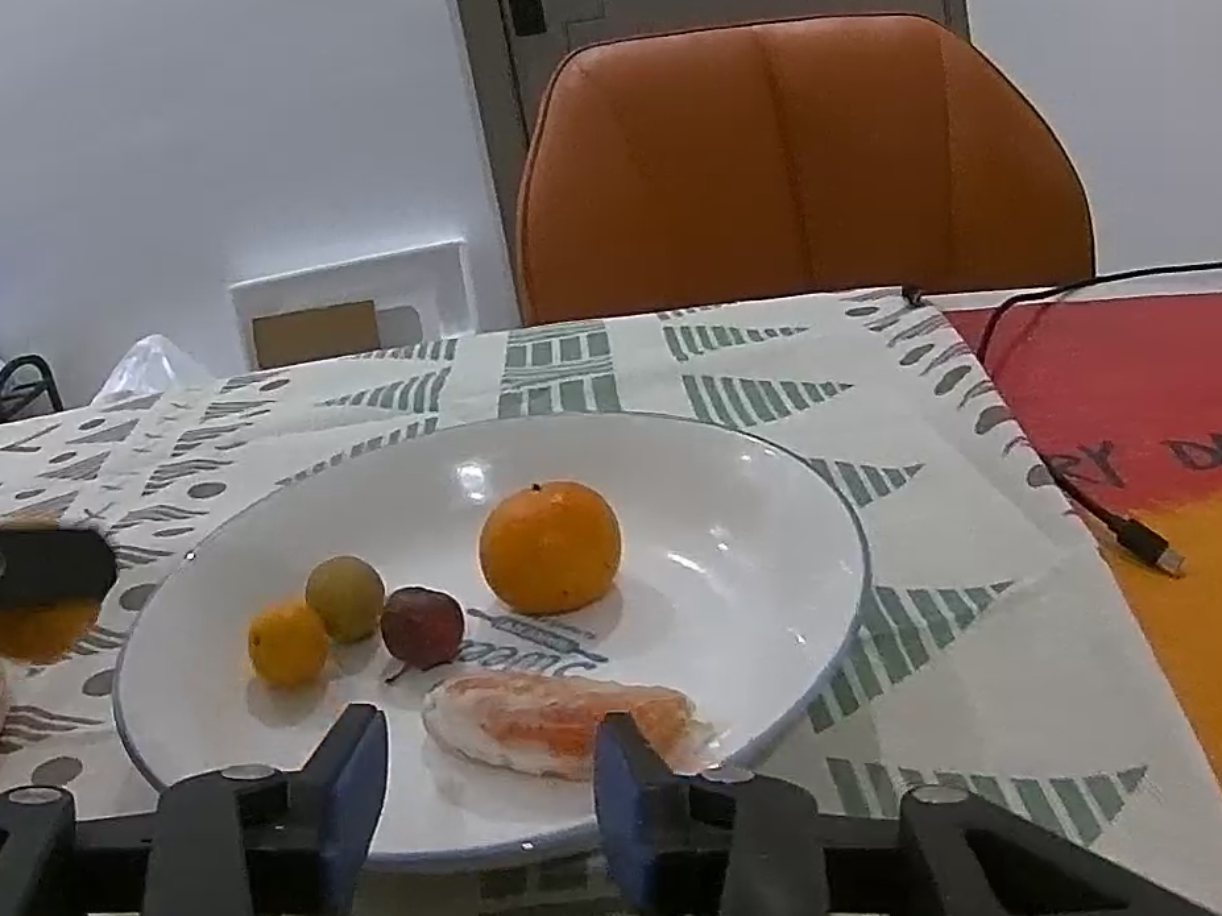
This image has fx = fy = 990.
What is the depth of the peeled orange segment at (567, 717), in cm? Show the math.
Physical size ≈ 2.5 cm
Endpoints: (561, 778), (572, 677)
Apparent size = √((572 - 561)² + (778 - 677)²) = 102 px
Depth = focal length × physical size / apparent size = 990 × 2.5 / 102 = 24.3 cm
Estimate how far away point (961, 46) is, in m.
0.704
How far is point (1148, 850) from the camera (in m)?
0.167
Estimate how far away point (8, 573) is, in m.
0.164
